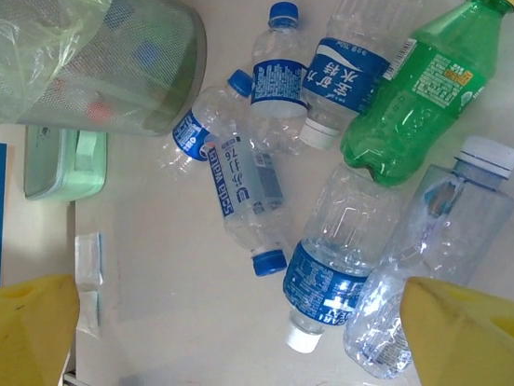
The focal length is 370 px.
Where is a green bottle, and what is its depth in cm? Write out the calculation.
Location: (444, 64)
Edge pixels: (405, 45), (474, 98)
Apparent size = √((474 - 405)² + (98 - 45)²) = 87 px
Actual size ≈ 5.7 cm
Distance = focal length · actual size / apparent size = 370 · 5.7 / 87 = 24.2 cm
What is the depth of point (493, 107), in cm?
26.0
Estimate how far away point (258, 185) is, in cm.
36.0
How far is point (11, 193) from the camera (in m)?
0.780
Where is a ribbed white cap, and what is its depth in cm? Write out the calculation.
Location: (495, 158)
Edge pixels: (484, 169), (495, 141)
Apparent size = √((495 - 484)² + (169 - 141)²) = 30 px
Actual size ≈ 1.9 cm
Distance = focal length · actual size / apparent size = 370 · 1.9 / 30 = 23.4 cm
